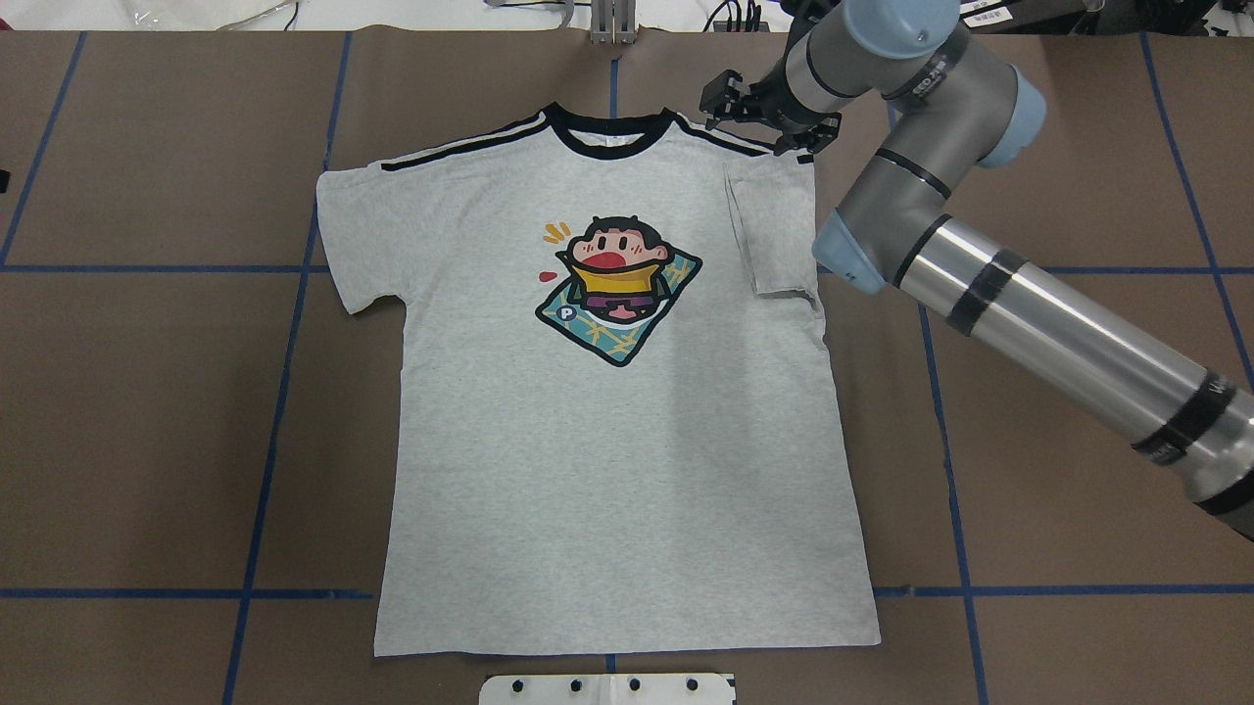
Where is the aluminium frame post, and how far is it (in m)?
(612, 22), 0.992 m
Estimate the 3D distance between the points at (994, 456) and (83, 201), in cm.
122.7
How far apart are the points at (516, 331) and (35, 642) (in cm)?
61.0
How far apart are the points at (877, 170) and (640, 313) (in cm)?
35.3
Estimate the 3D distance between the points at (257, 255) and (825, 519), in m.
0.790
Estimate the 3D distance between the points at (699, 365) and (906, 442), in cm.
26.4
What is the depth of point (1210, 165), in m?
0.972
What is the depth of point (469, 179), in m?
0.943
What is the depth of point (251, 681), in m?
0.721
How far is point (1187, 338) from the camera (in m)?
0.874
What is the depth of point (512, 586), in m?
0.758
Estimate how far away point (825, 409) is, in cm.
82.7
